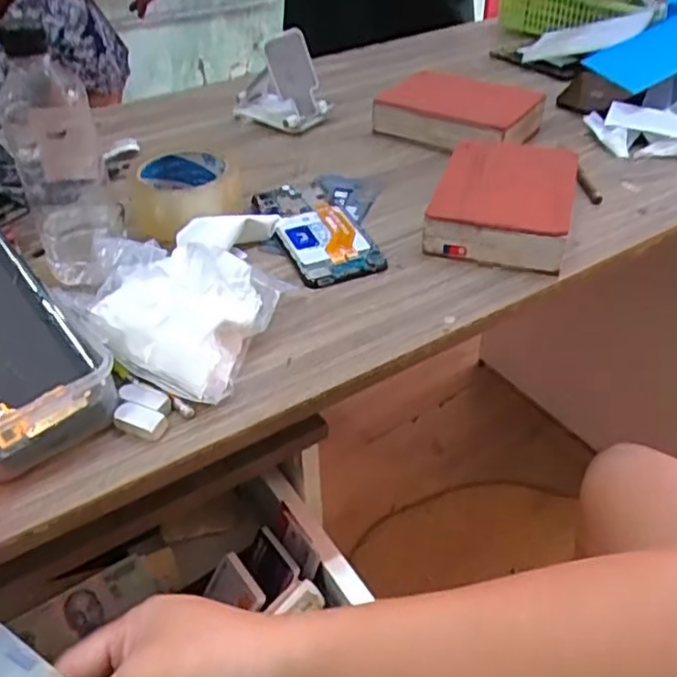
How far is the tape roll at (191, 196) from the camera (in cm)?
61.8
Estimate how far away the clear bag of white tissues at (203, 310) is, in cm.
47.7
